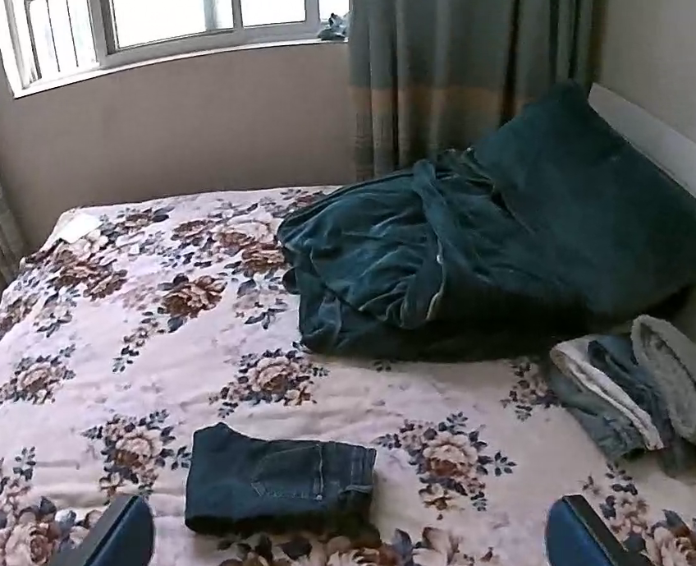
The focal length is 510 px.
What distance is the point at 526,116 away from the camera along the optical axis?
1276 millimetres

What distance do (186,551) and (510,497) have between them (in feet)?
1.80

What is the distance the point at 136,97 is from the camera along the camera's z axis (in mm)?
1705

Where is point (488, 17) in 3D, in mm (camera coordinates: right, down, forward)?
(477, -935, 1526)

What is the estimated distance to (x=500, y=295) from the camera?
3.260 feet

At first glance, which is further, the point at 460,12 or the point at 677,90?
the point at 460,12

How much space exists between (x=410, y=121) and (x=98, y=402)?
4.470ft

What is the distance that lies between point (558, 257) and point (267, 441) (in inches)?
28.85

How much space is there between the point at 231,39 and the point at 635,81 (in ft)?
4.69

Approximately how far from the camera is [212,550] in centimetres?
69.2

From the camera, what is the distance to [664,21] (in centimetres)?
112.2

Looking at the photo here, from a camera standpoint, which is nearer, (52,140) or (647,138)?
(647,138)

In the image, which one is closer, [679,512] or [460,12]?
[679,512]

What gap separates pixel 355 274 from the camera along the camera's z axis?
1.15 meters

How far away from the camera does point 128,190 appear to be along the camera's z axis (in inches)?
75.46

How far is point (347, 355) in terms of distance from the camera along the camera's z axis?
1050 mm

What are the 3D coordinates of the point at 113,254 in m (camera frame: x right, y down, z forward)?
(-0.720, -0.106, 1.437)

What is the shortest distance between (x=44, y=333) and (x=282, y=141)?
1095mm

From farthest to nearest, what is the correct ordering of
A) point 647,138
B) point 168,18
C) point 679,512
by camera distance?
point 168,18 → point 647,138 → point 679,512

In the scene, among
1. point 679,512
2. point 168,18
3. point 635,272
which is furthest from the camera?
point 168,18

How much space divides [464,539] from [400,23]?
1497 millimetres

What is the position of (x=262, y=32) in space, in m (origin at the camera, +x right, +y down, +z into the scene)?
(-0.322, -0.971, 1.745)

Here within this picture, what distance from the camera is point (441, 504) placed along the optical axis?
75.9 cm
